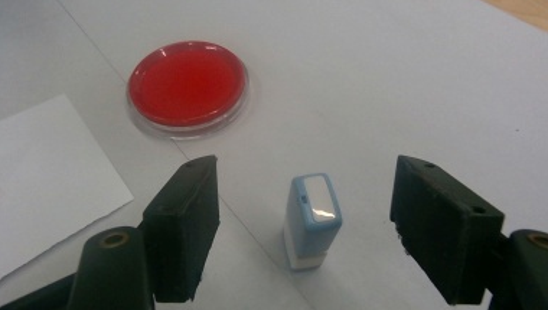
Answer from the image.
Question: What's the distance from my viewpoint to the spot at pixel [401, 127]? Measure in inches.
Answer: Around 8.1in.

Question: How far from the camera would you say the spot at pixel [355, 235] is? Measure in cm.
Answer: Around 16.7cm.

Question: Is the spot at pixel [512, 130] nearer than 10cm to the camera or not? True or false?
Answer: False.

